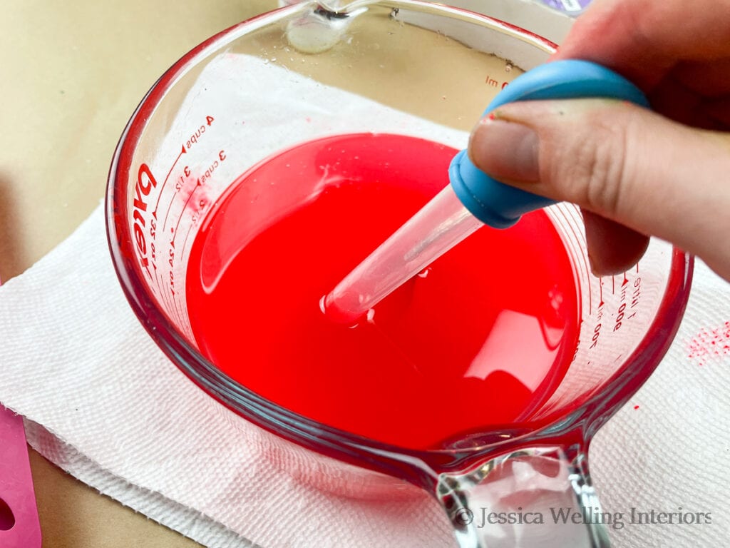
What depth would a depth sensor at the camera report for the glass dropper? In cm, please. around 23.7 centimeters
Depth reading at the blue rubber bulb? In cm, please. around 21.4 centimeters
